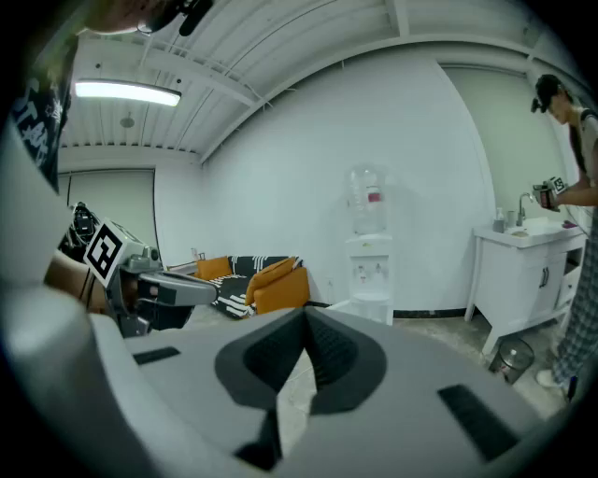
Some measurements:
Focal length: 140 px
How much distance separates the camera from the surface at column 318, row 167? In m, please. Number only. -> 1.32
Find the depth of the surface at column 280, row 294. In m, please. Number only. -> 1.17
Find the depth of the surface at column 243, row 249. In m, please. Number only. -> 2.13
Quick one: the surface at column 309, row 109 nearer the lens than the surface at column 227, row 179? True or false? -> True
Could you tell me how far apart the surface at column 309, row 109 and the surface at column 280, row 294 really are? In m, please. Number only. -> 1.95
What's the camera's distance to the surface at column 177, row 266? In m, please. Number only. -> 1.90
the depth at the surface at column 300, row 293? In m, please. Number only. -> 1.42
